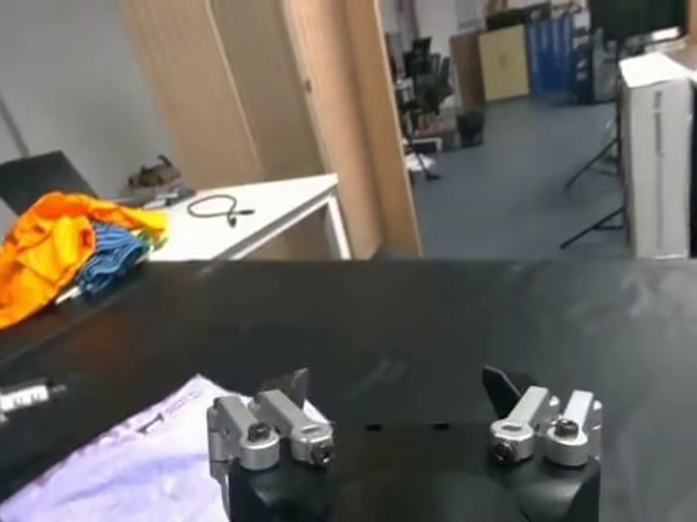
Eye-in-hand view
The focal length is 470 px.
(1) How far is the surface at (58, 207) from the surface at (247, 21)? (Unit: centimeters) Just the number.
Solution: 137
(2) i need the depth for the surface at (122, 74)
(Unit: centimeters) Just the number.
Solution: 391
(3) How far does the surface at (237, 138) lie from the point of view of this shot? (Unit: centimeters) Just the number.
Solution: 236
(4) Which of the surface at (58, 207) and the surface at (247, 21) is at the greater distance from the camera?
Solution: surface at (247, 21)
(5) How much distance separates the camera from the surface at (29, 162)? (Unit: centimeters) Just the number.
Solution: 146
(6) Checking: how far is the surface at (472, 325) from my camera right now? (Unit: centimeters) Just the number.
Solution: 48
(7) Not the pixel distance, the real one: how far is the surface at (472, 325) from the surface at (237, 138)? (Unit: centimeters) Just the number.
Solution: 211
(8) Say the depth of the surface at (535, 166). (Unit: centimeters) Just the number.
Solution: 377
